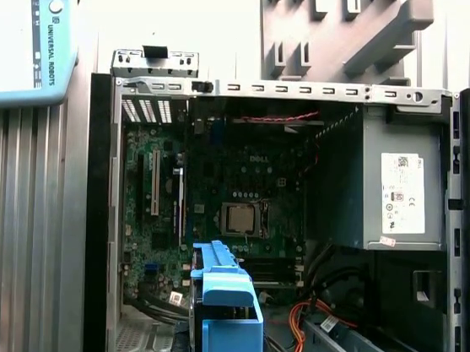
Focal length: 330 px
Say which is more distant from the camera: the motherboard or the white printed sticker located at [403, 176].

For the motherboard versus the white printed sticker located at [403, 176], the deeper object is the motherboard.

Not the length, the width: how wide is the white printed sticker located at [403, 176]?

The width of the white printed sticker located at [403, 176] is 4 centimetres.

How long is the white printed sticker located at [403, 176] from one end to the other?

The actual length of the white printed sticker located at [403, 176] is close to 8 centimetres.

